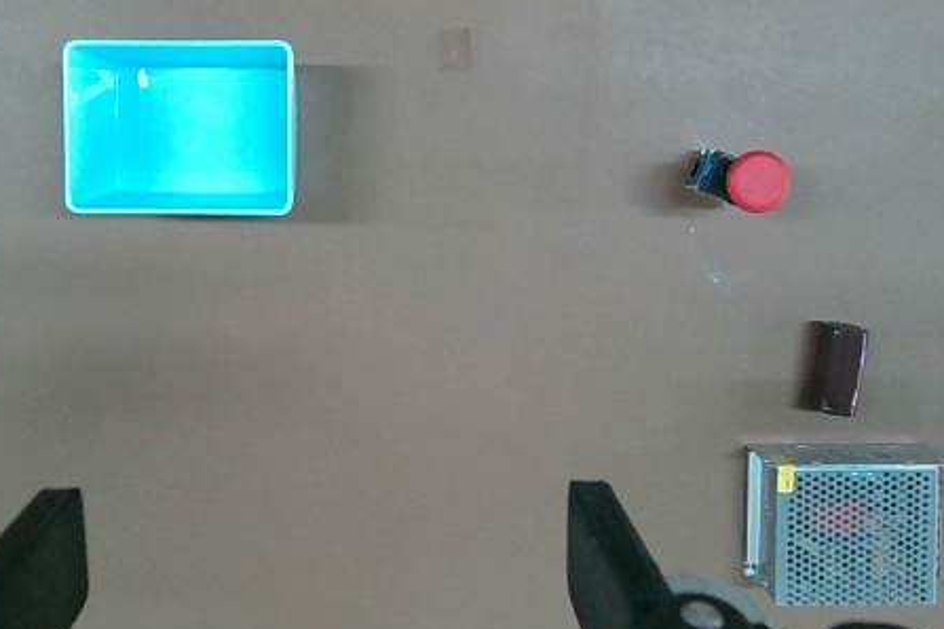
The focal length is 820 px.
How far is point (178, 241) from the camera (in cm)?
58.6
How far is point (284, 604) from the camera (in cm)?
60.0
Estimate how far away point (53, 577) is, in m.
0.137
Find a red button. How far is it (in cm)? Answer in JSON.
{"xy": [759, 176], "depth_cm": 49.7}
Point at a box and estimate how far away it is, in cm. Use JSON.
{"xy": [180, 127], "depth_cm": 58.2}
